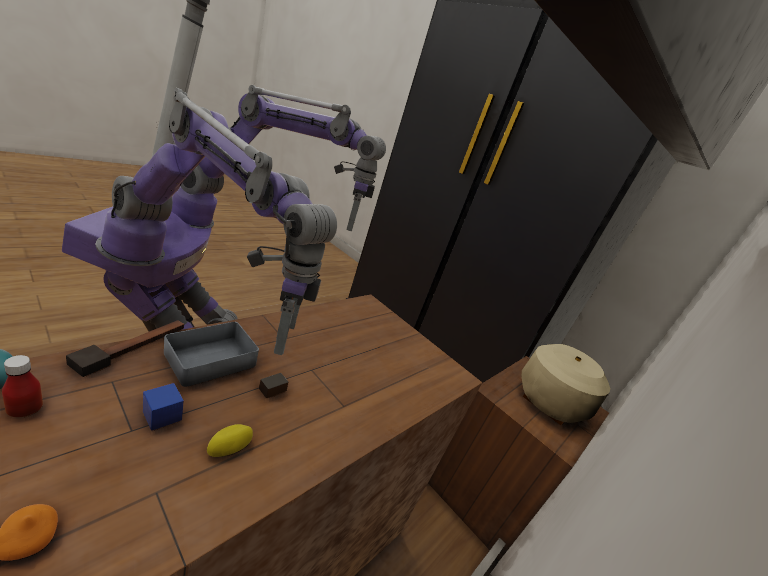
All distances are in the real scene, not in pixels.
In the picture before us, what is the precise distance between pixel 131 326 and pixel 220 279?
2.347 ft

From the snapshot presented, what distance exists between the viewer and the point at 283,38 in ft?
13.018

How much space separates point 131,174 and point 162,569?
430.7 cm

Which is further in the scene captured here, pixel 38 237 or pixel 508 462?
pixel 38 237

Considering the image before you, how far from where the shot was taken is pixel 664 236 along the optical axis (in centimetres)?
192.6

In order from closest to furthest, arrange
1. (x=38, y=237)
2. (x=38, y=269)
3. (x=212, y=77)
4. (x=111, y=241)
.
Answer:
(x=111, y=241) → (x=38, y=269) → (x=38, y=237) → (x=212, y=77)

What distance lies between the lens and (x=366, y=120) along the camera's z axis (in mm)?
3279

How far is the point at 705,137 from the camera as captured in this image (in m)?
0.382

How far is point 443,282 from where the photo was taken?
2101 millimetres

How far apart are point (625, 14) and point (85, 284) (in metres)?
2.633

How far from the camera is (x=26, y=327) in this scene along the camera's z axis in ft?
5.565

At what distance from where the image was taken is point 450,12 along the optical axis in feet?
6.148

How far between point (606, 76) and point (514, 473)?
54.21 inches

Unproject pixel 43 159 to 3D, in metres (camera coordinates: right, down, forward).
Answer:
(-3.188, -1.203, 3.437)

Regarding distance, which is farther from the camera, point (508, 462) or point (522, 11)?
point (522, 11)

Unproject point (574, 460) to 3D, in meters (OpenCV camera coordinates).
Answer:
(0.623, 0.565, 1.201)

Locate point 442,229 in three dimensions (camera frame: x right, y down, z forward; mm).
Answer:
(329, -329, 2063)

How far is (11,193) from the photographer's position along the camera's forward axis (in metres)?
2.716

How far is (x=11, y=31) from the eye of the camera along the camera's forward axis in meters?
3.015

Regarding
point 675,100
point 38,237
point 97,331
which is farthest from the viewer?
point 38,237

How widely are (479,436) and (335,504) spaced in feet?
2.637

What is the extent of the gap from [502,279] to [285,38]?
3751 mm

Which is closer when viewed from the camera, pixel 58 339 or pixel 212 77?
pixel 58 339
